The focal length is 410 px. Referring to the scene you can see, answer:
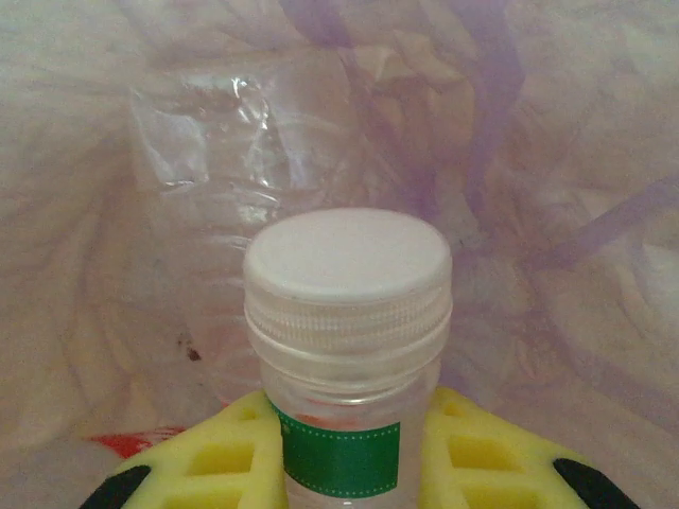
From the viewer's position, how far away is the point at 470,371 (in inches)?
9.06

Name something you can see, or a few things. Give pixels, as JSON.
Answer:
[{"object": "pinkish bag", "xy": [530, 159]}]

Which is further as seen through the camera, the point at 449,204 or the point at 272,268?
the point at 449,204

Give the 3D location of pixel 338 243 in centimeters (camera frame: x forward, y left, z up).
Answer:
(7.9, 0.1, 0.2)

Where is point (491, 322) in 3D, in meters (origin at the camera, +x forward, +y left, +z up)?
(0.227, -0.082, -0.037)

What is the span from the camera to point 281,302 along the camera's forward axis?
67mm

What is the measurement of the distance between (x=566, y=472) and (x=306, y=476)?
46mm

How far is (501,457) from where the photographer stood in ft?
0.23

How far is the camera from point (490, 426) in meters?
0.07

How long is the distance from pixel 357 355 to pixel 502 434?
0.03m

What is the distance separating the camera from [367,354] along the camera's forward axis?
2.62 inches

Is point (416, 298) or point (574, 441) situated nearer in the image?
point (416, 298)

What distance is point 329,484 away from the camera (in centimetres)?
7.8

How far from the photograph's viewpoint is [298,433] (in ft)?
0.26

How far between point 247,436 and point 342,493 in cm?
2.2

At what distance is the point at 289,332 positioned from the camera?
0.07 metres
